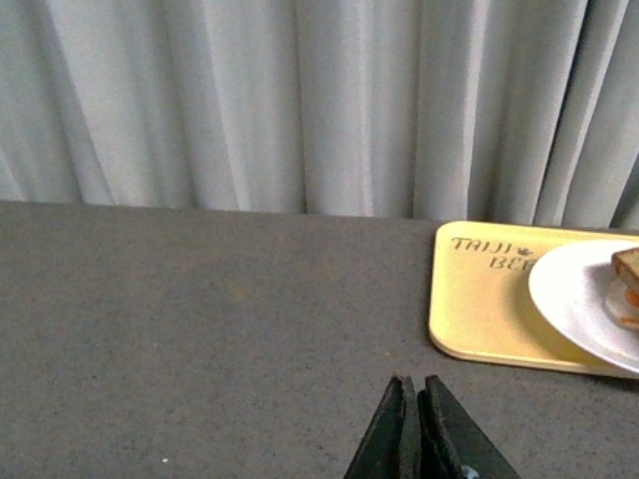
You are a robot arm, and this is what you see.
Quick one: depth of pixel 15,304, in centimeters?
Close to 57.4 centimeters.
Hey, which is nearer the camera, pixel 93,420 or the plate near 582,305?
Pixel 93,420, it seems.
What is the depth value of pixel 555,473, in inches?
I'd estimate 14.6 inches.
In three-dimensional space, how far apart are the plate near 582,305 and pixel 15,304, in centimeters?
Somewhere around 53.0 centimeters.
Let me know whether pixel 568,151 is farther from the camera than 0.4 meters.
Yes.
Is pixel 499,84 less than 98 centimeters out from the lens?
Yes.
